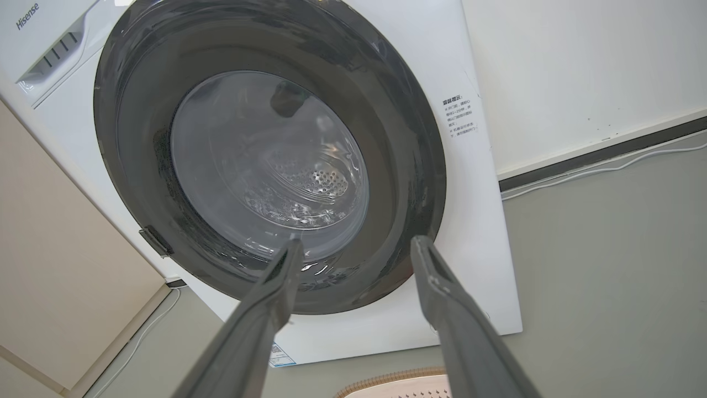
Prompt: How far off is the point at (564, 254) from whoever took this picture?
Response: It's about 622 mm away.

Prompt: How far off is the point at (220, 98) from whoever took this picture?
Response: It's about 344 mm away.

Prompt: How far off is the point at (638, 271) from whoever took this picture?
Response: It's about 514 mm away.

Prompt: How far off is the point at (159, 350) from whoever took this picture?
Response: It's about 1019 mm away.

Prompt: How far off is the point at (368, 246) from whoever took this picture?
Response: It's about 403 mm away.

Prompt: How far off is the point at (109, 177) from whoever took this picture?
Response: It's about 427 mm away.

Prompt: depth from camera for the point at (112, 353)
Response: It's about 1096 mm away.

Prompt: Estimate the true distance between the point at (368, 246) and the point at (109, 177).
Response: Best guess: 437 mm.

